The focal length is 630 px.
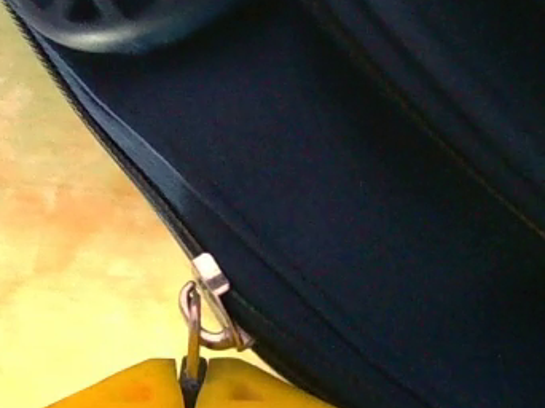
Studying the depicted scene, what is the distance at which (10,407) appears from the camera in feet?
0.487

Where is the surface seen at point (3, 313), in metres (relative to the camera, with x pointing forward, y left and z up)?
(0.146, 0.065, -0.027)

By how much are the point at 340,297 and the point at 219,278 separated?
0.055 feet

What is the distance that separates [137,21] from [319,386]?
57 mm

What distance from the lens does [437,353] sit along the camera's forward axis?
90mm

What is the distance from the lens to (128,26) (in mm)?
83

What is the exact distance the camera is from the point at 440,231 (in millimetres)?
92

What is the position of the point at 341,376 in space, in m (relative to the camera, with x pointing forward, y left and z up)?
(0.089, -0.009, -0.023)

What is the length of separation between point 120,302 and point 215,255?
0.066 m

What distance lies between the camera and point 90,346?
14.8 cm

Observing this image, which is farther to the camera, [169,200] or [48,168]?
[48,168]

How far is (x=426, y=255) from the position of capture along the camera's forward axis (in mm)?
91

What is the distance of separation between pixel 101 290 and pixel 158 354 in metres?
0.020

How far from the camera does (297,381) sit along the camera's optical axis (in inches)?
3.74

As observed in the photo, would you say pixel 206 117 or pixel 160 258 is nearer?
pixel 206 117

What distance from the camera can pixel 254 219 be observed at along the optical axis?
88mm

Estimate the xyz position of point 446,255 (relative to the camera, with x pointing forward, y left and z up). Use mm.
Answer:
(92, -24, -7)

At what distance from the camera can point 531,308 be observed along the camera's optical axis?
0.093m

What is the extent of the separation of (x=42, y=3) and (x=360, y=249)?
0.057 meters

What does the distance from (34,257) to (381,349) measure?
91 mm

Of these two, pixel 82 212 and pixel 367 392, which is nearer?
pixel 367 392
